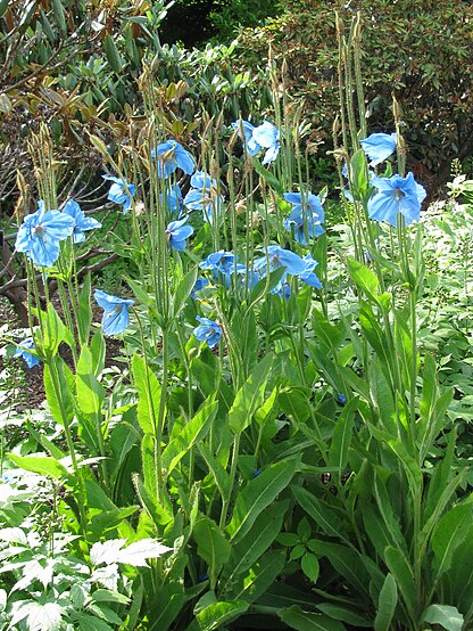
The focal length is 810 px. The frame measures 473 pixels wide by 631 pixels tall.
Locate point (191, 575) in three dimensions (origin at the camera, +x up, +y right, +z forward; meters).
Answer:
(-0.66, -0.11, 2.07)

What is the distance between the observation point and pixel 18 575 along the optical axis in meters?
1.75

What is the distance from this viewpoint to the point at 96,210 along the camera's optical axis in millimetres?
3674

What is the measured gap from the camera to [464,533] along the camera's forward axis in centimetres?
192

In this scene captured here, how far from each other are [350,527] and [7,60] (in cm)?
256

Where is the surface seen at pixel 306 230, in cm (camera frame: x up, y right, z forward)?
(24, 20, 231)

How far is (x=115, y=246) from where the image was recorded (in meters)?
2.20

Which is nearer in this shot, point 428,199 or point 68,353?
point 68,353

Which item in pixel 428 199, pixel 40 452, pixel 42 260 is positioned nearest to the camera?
pixel 42 260

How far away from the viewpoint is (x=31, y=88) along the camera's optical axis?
3.95m

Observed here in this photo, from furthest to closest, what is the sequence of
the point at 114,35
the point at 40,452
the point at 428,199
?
1. the point at 428,199
2. the point at 114,35
3. the point at 40,452

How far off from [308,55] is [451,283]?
4.58 m

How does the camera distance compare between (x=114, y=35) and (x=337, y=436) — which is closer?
(x=337, y=436)

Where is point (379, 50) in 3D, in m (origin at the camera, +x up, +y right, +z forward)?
(2.35, 1.27, 7.18)

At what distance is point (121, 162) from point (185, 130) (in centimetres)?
167

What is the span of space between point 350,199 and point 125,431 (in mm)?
938

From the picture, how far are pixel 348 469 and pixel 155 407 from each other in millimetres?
846

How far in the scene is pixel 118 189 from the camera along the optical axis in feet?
7.59

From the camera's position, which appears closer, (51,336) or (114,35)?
(51,336)

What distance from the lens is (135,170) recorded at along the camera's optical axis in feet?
6.25

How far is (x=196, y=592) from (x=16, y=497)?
1.70 ft

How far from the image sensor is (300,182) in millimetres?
2148

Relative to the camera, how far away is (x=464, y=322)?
311 centimetres
